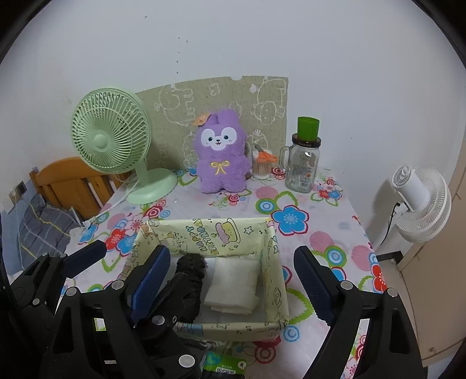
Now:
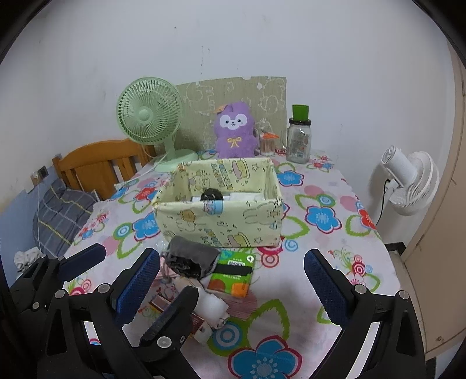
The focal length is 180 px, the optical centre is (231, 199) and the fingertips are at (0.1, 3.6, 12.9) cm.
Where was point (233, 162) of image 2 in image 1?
[217, 225]
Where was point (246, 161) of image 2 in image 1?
[236, 223]
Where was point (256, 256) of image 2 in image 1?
[249, 354]
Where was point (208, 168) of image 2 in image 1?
[183, 231]
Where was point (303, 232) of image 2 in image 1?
[307, 314]
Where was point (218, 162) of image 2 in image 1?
[196, 224]
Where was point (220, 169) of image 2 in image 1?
[200, 232]
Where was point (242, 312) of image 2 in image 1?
out of view
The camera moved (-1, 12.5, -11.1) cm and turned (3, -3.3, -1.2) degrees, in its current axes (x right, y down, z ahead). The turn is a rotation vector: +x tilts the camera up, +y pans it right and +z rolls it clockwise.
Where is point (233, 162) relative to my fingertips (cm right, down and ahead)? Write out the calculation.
Same point in image 1: (217, 225)
Lens distortion: small
Without the rotation = (217, 225) rotated by (-3, 3.3, 1.2) degrees = (227, 234)
Disparity in y = 234 - 162 = 72 px
Pixels from centre = 234 - 199 = 35 px
Depth = (focal length × move down - pixels from centre × move ahead) / disparity = (180 × 12.5 - 35 × (-11.1)) / 72 = (2250 - (-388.5)) / 72 = 2638.5 / 72 = 36.6 cm
Right of the camera = (x - centre x) × depth / focal length = (233 - 231) × 36.6 / 180 = 0.4 cm
Down from the camera = (y - centre y) × depth / focal length = (162 - 199) × 36.6 / 180 = -7.5 cm
From the fingertips = (right, down, depth) - fingertips = (0.4, -7.5, 36.6) - (0.1, 3.6, 12.9) = (0.3, -11.1, 23.7) cm
Between the fingers? no
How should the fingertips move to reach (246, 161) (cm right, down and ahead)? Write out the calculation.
Same point in image 1: (236, 223)
Lens distortion: small
Without the rotation = (236, 223) rotated by (-3, 3.3, 1.2) degrees = (246, 233)
Disparity in y = 233 - 161 = 72 px
Pixels from centre = 233 - 199 = 34 px
Depth = (focal length × move down - pixels from centre × move ahead) / disparity = (180 × 12.5 - 34 × (-11.1)) / 72 = (2250 - (-377.4)) / 72 = 2627.4 / 72 = 36.5 cm
Right of the camera = (x - centre x) × depth / focal length = (246 - 231) × 36.5 / 180 = 3.0 cm
Down from the camera = (y - centre y) × depth / focal length = (161 - 199) × 36.5 / 180 = -7.7 cm
From the fingertips = (right, down, depth) - fingertips = (3.0, -7.7, 36.5) - (0.1, 3.6, 12.9) = (2.9, -11.3, 23.6) cm
Between the fingers? no
